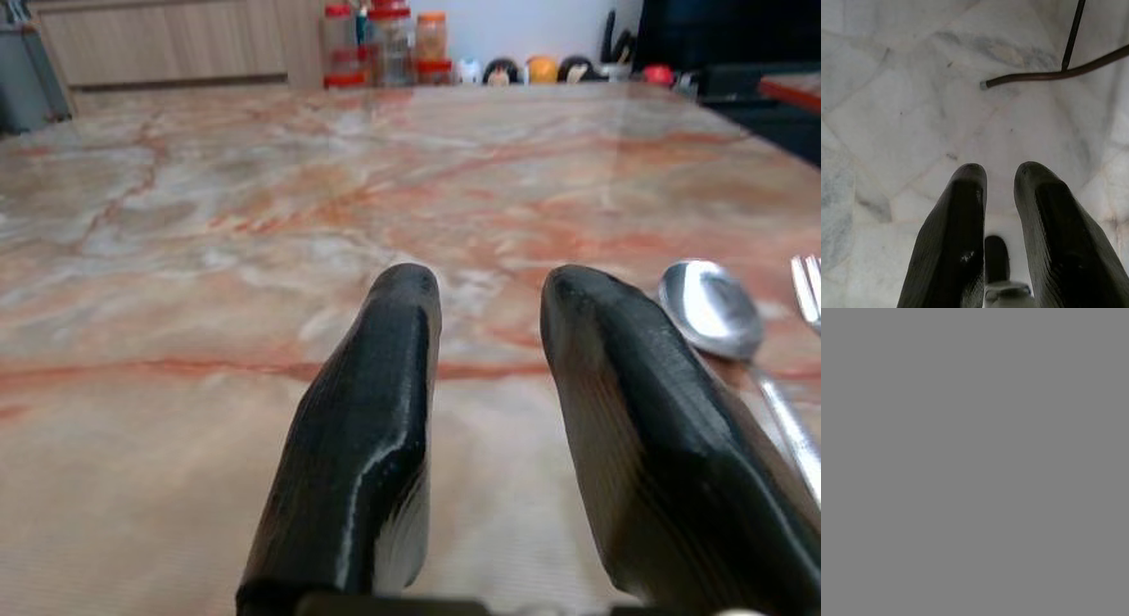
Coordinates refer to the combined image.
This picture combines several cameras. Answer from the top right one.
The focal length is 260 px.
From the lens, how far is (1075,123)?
2.417 ft

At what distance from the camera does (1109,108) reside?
2.457 ft

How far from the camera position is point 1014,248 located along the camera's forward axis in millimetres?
663

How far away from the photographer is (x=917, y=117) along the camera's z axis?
749mm

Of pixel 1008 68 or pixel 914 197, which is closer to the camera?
pixel 914 197

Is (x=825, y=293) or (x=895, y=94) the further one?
(x=895, y=94)

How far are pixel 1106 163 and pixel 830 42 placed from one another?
0.93 metres

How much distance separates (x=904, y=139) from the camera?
0.73 meters

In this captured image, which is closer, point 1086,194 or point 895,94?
point 1086,194

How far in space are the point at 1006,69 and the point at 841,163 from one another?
54.8 cm

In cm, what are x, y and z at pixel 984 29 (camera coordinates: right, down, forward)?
(3.0, -40.0, 83.1)

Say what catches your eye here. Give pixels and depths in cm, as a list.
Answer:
- grey marble floor (871, 97): 78.2 cm

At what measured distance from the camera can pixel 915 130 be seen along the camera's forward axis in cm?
73.9

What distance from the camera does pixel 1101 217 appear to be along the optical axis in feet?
2.23

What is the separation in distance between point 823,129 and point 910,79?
290 millimetres

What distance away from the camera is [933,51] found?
815 mm

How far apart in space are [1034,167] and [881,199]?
2.216 feet

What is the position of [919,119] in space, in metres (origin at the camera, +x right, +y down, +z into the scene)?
(-0.158, -0.100, 0.747)
